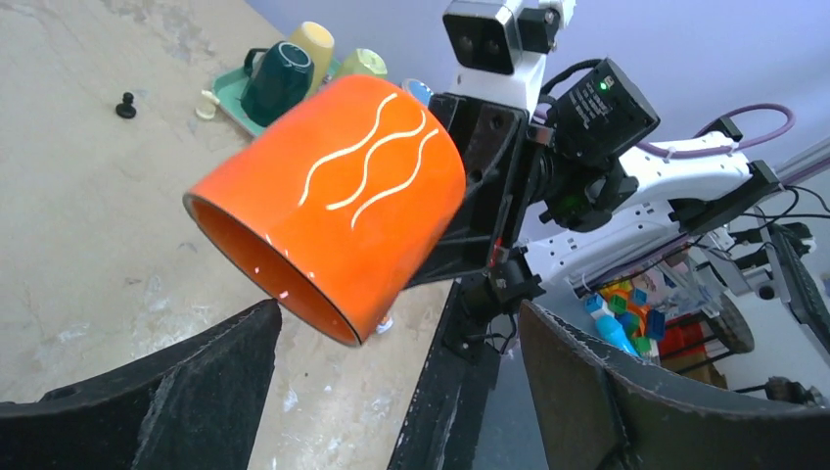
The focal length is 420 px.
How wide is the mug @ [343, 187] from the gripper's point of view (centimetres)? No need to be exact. 10 centimetres.
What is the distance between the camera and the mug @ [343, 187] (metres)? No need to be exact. 0.14 metres.
